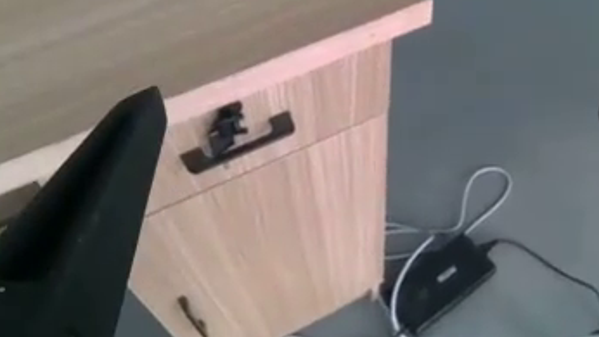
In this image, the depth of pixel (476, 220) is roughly 1200mm.
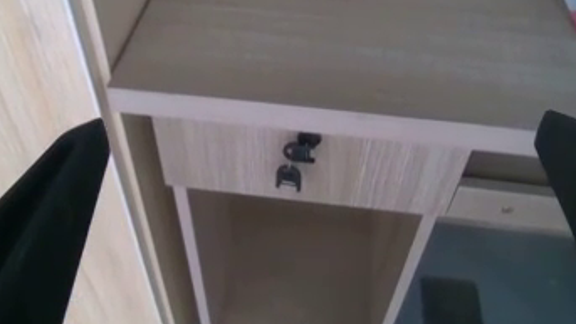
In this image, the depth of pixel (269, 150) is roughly 477mm.
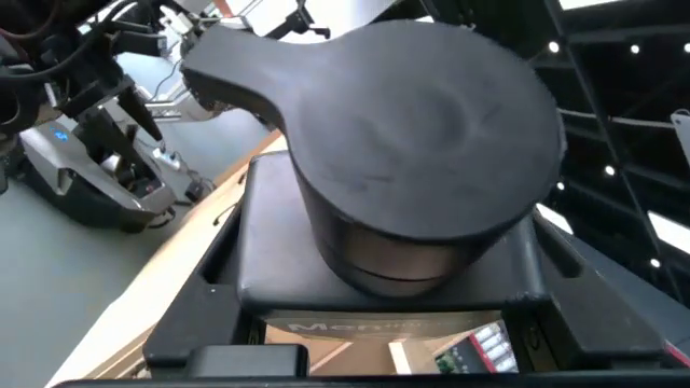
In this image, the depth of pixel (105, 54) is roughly 390mm.
